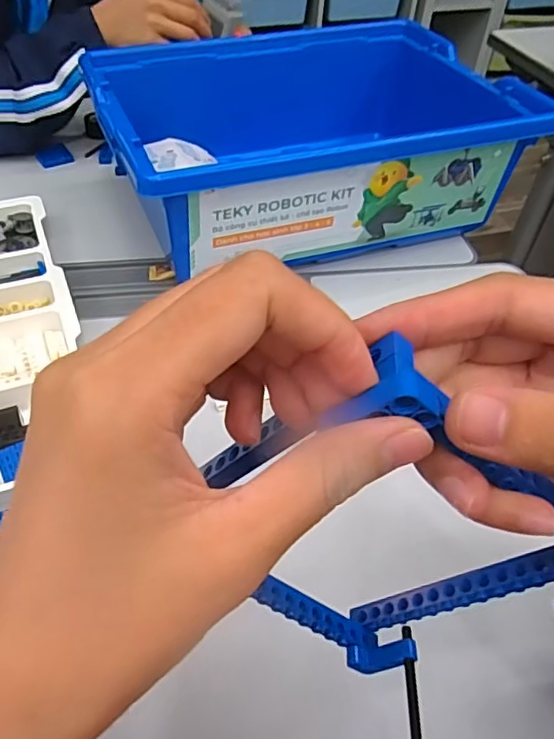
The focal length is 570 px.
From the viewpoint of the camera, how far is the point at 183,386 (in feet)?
0.384

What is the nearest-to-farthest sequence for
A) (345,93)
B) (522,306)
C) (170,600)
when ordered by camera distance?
(170,600) → (522,306) → (345,93)

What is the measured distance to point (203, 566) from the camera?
11.8cm

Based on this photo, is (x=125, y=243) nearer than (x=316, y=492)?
No

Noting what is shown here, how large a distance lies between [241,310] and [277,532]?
50 millimetres

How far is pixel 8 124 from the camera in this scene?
2.289ft

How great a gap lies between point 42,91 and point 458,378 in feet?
2.252

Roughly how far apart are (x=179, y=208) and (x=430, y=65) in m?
0.396

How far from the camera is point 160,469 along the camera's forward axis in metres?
0.118

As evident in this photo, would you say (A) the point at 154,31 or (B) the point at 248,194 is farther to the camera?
(A) the point at 154,31

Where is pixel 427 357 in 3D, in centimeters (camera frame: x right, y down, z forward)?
(4.4, -0.3, 17.3)

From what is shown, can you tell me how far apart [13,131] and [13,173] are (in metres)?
0.053

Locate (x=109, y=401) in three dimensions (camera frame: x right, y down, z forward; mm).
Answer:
(-33, 6, 111)

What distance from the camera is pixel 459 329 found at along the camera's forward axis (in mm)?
168

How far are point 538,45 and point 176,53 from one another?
762mm

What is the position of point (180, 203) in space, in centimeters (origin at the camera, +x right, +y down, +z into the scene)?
(-8.1, -13.8, 48.4)

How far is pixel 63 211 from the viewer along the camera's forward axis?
67.3 cm

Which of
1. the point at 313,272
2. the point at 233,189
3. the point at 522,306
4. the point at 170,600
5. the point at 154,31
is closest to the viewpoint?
the point at 170,600

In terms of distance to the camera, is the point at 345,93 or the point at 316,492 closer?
the point at 316,492

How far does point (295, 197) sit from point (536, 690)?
0.415m

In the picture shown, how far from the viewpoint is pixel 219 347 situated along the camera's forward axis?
0.399 ft

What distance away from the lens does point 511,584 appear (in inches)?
10.15

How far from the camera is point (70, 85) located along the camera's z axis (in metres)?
0.684
